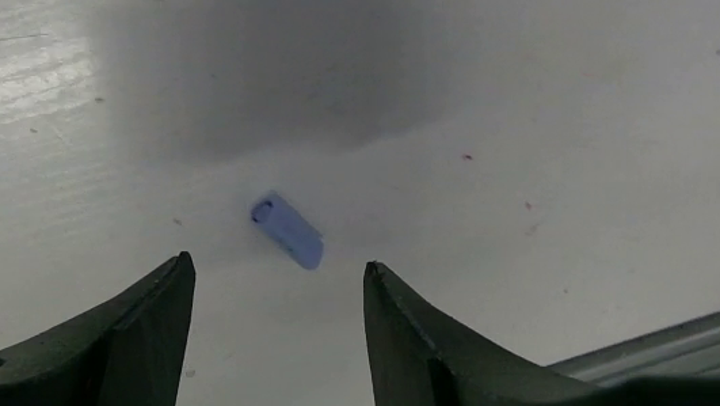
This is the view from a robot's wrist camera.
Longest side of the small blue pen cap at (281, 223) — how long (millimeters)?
33
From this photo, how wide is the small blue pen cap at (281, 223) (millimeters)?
14
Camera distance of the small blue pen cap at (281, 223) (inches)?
7.6
